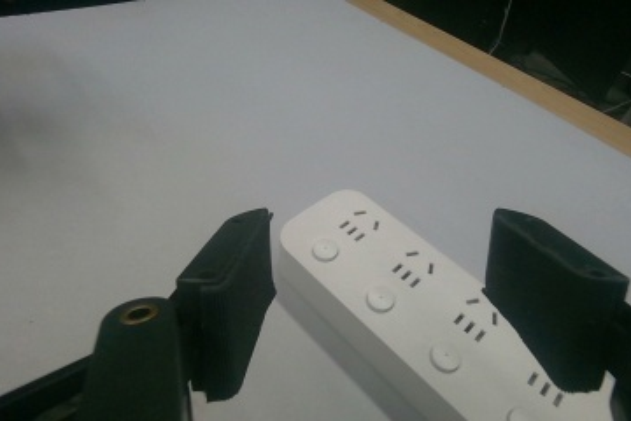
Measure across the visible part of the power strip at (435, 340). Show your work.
True span ≈ 7.2 cm
Endpoints: (399, 390), (479, 281)
Span in pixels = √((479 − 399)² + (390 − 281)²) = 135 px
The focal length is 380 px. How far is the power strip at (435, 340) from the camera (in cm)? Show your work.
Depth = focal length × true span ÷ span in pixels = 380 × 7.2 ÷ 135 = 20.3 cm
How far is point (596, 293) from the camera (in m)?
0.069
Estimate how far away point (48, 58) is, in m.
0.377
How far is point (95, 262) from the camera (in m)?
0.231
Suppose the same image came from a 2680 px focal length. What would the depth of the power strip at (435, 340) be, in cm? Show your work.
Depth = focal length × true span ÷ span in pixels = 2680 × 7.2 ÷ 135 = 142.9 cm
